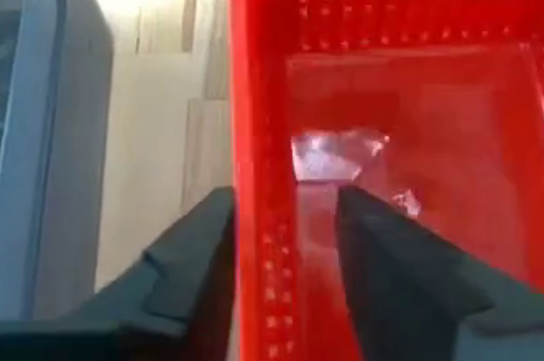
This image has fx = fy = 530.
[request] tool tip to the red basket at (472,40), in tool frame
Roughly is fine.
[reply] right 74 millimetres, up 17 millimetres, forward 98 millimetres
